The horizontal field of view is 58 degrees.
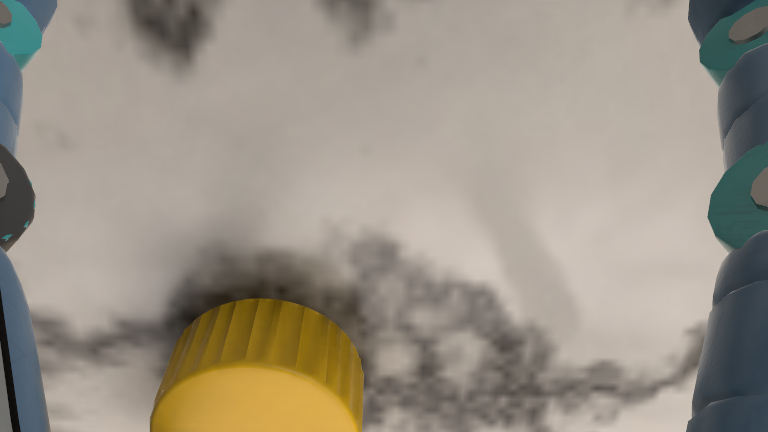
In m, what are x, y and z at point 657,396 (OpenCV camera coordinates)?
(0.069, 0.046, 0.177)

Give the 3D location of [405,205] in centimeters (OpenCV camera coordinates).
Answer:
(0.5, -0.2, 14.8)

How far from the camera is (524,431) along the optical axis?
0.602 feet

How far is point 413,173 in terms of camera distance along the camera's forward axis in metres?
0.144

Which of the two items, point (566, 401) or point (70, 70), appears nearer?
point (70, 70)

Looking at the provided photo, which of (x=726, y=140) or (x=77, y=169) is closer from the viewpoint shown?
(x=726, y=140)

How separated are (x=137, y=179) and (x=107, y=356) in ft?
0.168

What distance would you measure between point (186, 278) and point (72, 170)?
0.034 meters

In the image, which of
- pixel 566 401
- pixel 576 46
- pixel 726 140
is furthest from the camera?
pixel 566 401

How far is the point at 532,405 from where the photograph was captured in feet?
0.586

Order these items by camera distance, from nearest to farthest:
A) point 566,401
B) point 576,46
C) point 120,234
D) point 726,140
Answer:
point 726,140 → point 576,46 → point 120,234 → point 566,401

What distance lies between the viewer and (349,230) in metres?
0.151

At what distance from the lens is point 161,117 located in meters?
0.138

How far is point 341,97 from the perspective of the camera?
13.6cm

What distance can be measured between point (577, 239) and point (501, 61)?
0.147 feet

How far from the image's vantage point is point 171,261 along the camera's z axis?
15.5cm

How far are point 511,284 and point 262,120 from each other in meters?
0.067

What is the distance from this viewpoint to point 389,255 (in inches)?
6.09

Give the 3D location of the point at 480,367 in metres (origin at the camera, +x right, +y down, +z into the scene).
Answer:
(0.024, 0.037, 0.172)

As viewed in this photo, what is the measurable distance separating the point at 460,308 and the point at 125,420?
92mm

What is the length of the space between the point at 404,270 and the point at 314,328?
0.024m

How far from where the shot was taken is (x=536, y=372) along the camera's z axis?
6.81 inches
